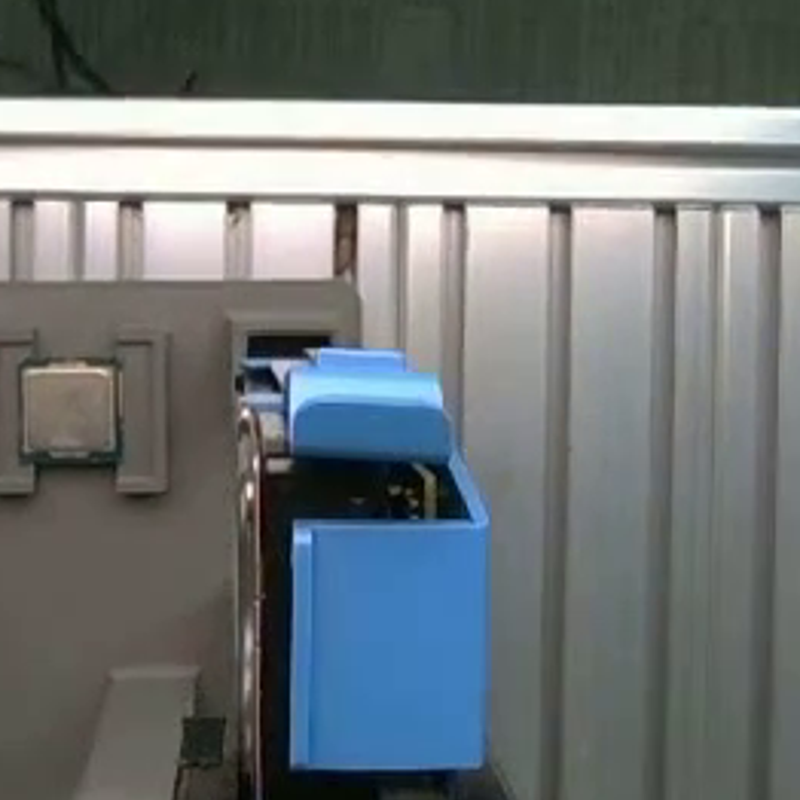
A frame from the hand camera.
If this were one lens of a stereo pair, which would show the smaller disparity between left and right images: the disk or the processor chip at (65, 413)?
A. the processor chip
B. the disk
A
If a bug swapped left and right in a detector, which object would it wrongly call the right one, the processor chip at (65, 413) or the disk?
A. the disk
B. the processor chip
B
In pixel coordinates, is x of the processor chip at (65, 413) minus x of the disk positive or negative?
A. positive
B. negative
B
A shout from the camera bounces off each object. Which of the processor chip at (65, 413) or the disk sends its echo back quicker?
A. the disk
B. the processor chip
A
